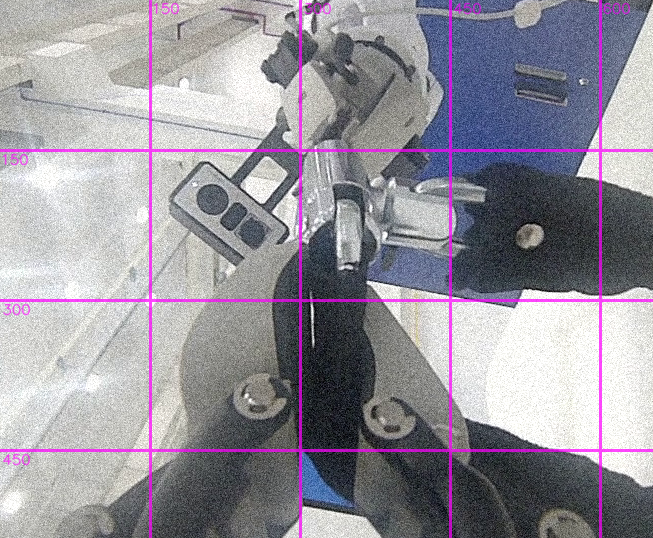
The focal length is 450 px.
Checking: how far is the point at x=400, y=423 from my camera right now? Around 8.4 cm.
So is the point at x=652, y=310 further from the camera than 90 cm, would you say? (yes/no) no
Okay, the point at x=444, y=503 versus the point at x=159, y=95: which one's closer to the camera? Looks like the point at x=444, y=503.
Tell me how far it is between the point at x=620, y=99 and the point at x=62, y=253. Straight line: 407.4 cm.
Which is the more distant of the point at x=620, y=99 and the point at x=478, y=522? The point at x=620, y=99 is deeper.
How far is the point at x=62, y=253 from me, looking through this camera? Roughly 372.0 cm from the viewpoint.
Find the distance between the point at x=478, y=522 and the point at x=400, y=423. The distance is about 2.2 cm.
